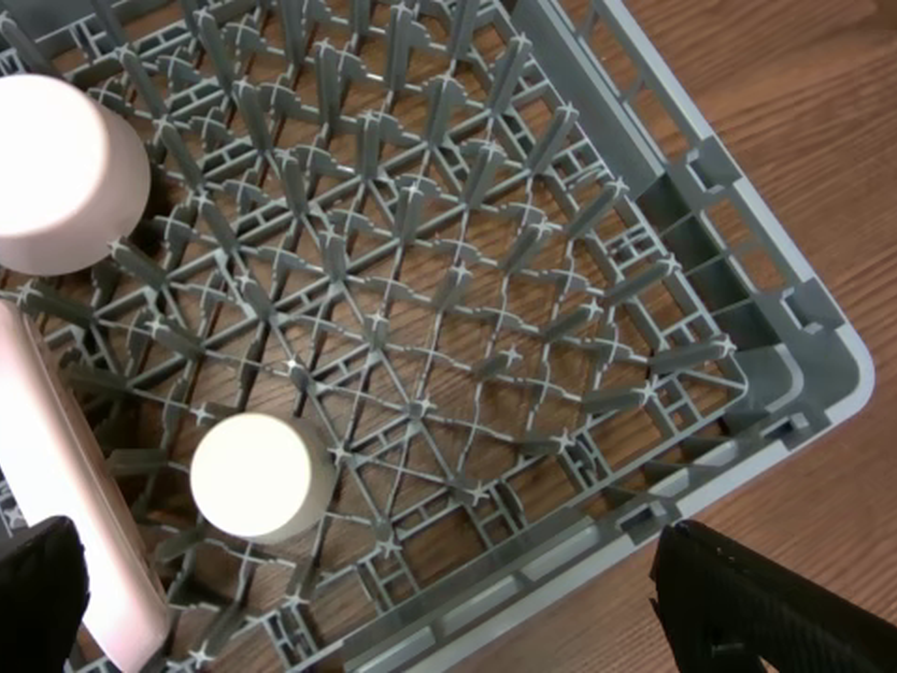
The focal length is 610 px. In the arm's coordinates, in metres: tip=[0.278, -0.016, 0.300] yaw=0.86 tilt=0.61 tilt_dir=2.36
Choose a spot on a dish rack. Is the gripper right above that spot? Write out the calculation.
Dish rack: at (750, 374)
Spot straight below the gripper: (351, 471)
Offset right in the image ≈ 0.257 m
Offset up in the image ≈ 0.062 m
Image right, in the arm's axes = (cos(yaw), sin(yaw)) = (cos(0.86), sin(0.86)) = (0.652, 0.758)
Image up, in the arm's axes = (-sin(yaw), cos(yaw)) = (-0.758, 0.652)
Move = offset right * image right + offset up * image up = 0.257 * (0.652, 0.758) + 0.062 * (-0.758, 0.652) = (0.121, 0.235) m
Goal = tip + move = (0.278, -0.016) + (0.121, 0.235) = (0.399, 0.219) m
Distance to move = sqrt(0.121^2 + 0.235^2) = 0.264 m
Lined up (within 0.02 m)? 0.264 >= 0.02, so no
